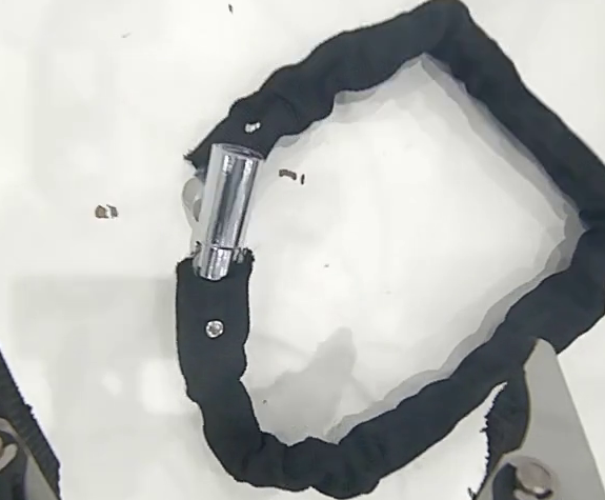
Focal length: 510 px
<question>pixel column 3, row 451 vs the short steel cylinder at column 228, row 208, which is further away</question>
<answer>the short steel cylinder at column 228, row 208</answer>
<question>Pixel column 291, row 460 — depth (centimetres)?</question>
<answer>about 19.0 centimetres</answer>
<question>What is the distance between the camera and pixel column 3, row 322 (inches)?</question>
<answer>about 7.5 inches</answer>
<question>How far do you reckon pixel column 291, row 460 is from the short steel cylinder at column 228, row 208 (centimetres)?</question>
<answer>about 10.0 centimetres</answer>
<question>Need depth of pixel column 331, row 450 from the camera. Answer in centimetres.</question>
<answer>about 19.5 centimetres</answer>
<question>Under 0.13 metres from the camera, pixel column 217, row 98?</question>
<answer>no</answer>
